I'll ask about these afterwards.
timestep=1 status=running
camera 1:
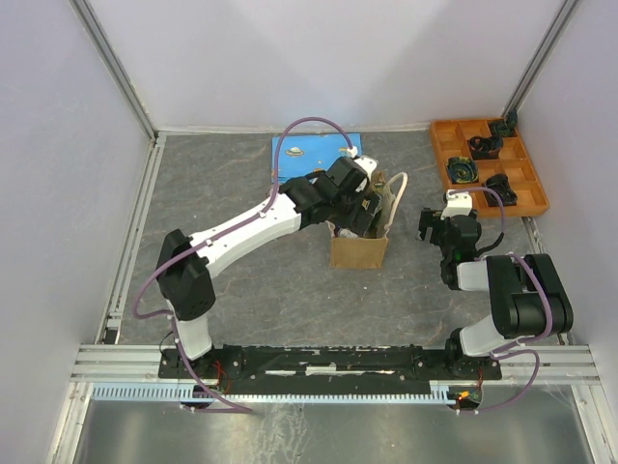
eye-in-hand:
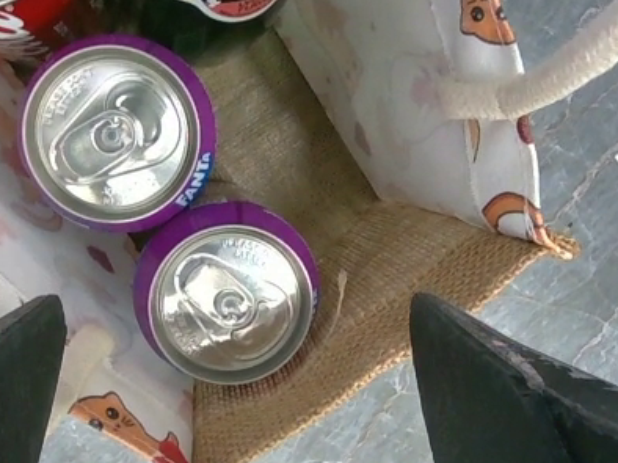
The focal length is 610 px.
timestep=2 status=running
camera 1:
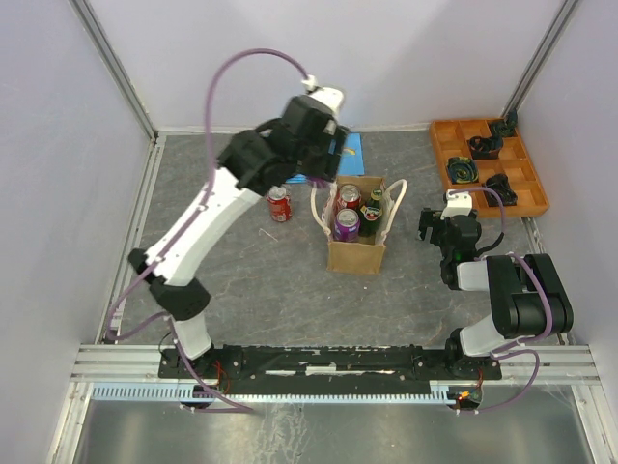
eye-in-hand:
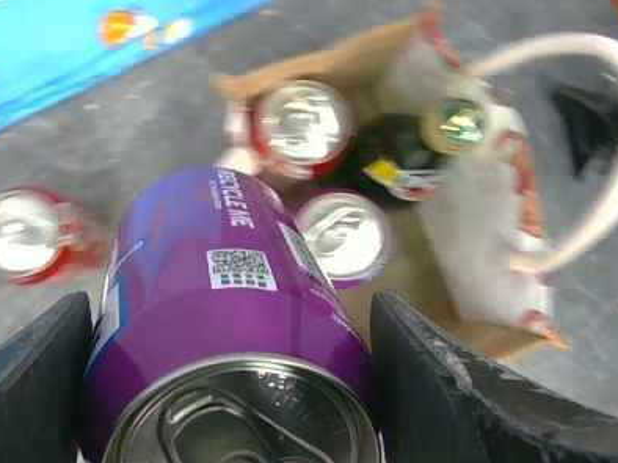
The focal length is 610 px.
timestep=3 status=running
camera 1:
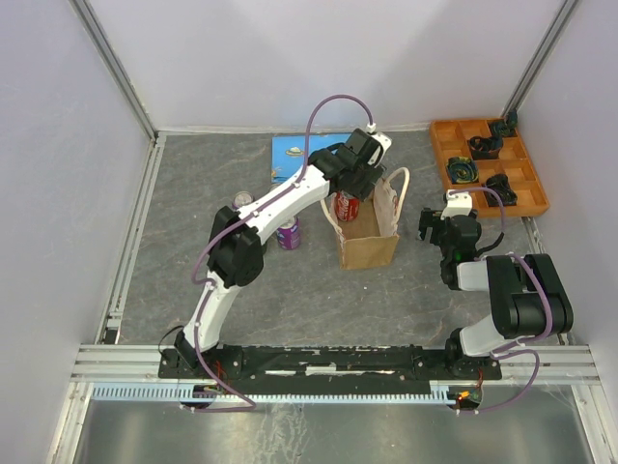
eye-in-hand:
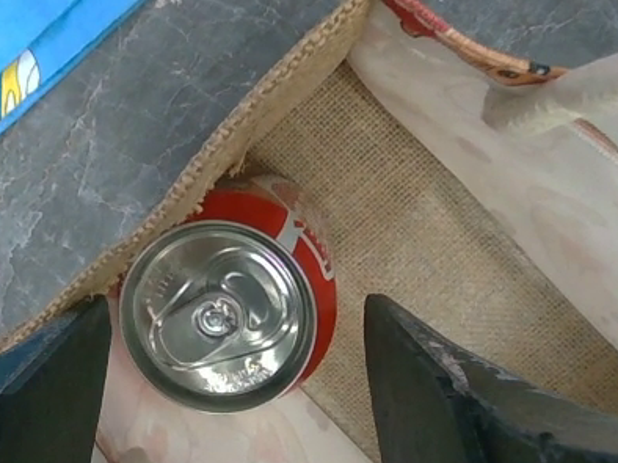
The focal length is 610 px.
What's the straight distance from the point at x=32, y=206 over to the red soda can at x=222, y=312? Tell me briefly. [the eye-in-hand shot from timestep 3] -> Roughly 16.2 centimeters.
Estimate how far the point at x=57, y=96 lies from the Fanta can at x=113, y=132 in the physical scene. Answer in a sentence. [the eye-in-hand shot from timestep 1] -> That's roughly 1.9 centimeters.
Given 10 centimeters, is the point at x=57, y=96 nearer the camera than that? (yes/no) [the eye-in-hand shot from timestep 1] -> No.
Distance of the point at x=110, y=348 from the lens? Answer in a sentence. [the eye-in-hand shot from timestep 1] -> It's roughly 18.0 centimeters from the lens.
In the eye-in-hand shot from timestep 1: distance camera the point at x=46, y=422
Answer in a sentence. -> It's about 12.9 centimeters away.
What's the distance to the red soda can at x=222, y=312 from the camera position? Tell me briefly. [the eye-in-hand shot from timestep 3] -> Maybe 16.0 centimeters.
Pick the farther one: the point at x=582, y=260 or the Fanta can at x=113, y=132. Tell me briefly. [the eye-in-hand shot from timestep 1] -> The point at x=582, y=260.
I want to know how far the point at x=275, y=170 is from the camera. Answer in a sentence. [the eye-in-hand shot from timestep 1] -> It's about 30.4 centimeters away.
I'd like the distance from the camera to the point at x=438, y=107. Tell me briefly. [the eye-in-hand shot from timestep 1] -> About 19.9 centimeters.
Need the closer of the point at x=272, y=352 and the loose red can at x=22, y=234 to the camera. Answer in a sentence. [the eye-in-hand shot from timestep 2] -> The point at x=272, y=352 is nearer.
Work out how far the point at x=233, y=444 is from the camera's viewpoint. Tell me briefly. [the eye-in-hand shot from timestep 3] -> Close to 22.2 centimeters.
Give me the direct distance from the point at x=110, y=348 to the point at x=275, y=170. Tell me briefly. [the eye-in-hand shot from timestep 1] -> About 14.6 centimeters apart.
